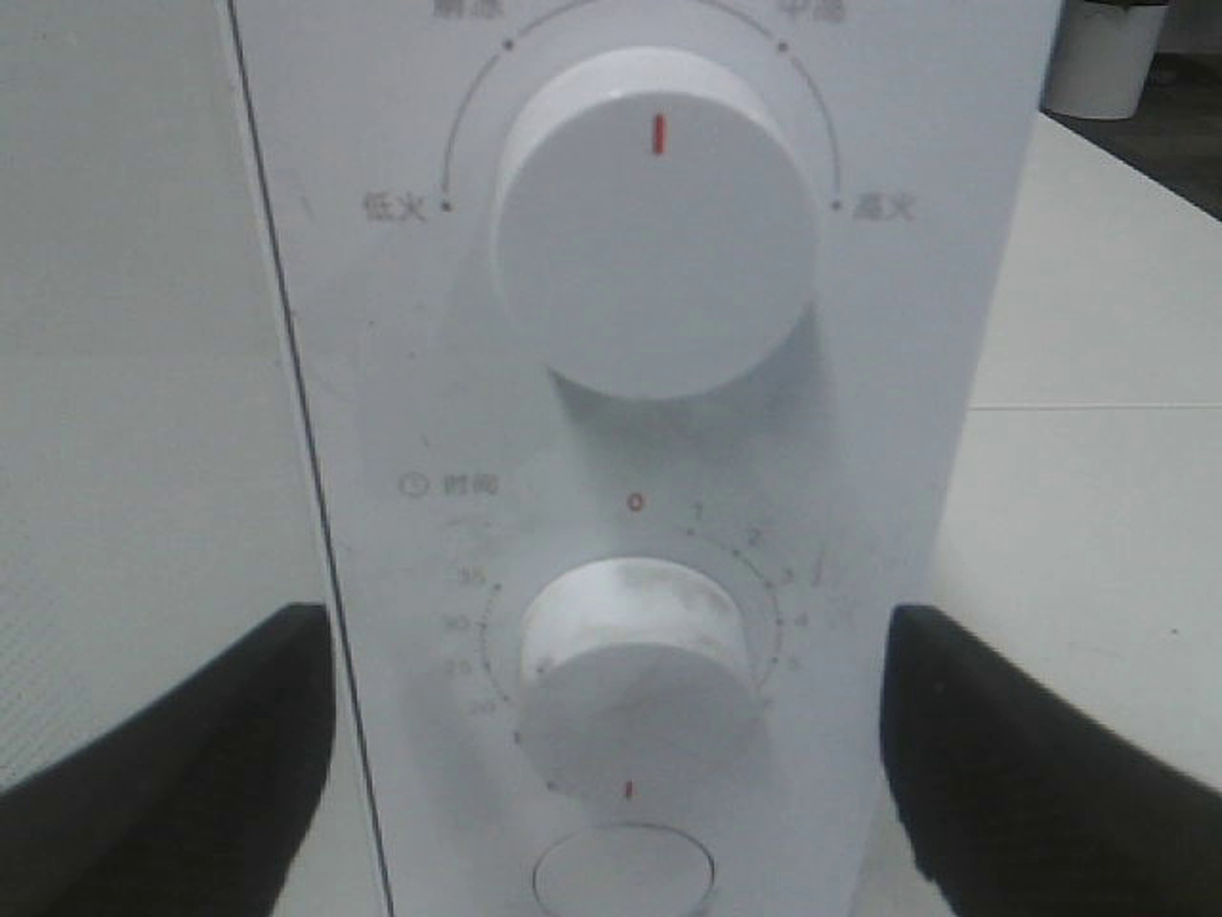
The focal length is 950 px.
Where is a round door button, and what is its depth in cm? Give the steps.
Pixel: (625, 877)
Endpoints: (535, 869), (713, 869)
Apparent size = 713 − 535 = 178 px
Real size ≈ 3.5 cm
Depth = focal length × real size / apparent size = 950 × 3.5 / 178 = 18.7 cm
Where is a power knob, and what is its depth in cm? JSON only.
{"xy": [653, 228], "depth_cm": 10.3}
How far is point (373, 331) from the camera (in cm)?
12.6
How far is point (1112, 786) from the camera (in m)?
0.08
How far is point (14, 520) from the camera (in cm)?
14.1
